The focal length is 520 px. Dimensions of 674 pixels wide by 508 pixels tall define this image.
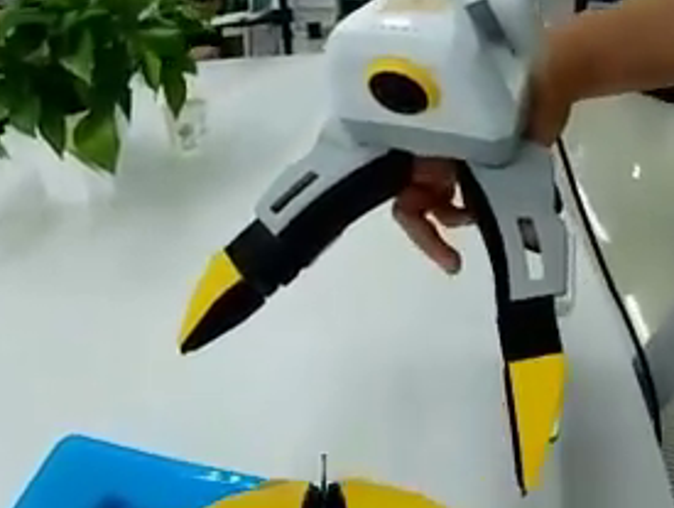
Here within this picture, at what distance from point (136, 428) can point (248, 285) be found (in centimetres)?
15.7

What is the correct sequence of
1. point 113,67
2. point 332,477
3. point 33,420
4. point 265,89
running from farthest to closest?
point 265,89, point 113,67, point 33,420, point 332,477

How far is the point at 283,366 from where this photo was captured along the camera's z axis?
14.21 inches

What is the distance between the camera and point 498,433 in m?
0.297

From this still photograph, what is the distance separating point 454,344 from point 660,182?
2.910 meters

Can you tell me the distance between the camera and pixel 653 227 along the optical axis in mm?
2152

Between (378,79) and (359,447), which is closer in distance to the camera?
(378,79)

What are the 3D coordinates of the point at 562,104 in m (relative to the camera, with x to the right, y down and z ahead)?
(0.114, -0.074, 0.235)

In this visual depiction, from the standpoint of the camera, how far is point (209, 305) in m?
0.229

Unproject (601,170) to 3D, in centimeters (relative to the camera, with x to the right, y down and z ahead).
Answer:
(158.7, -49.2, 278.8)

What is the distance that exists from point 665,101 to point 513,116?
5.424 meters

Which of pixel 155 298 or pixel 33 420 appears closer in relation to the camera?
pixel 33 420

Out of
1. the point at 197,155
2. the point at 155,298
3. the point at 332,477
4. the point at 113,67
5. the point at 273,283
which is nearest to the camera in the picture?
the point at 273,283

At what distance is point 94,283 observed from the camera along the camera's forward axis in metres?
0.466

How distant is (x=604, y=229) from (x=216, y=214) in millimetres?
2083

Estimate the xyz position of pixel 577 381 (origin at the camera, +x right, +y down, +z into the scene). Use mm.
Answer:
(169, 89, 328)

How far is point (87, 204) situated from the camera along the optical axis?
0.635 m

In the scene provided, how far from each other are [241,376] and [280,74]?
3.869ft

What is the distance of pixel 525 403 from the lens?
0.550 feet

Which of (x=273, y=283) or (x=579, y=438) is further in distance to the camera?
(x=579, y=438)

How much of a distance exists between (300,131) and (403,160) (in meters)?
0.667

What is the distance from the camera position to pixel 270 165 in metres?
0.722

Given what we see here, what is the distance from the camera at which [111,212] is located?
60.9cm
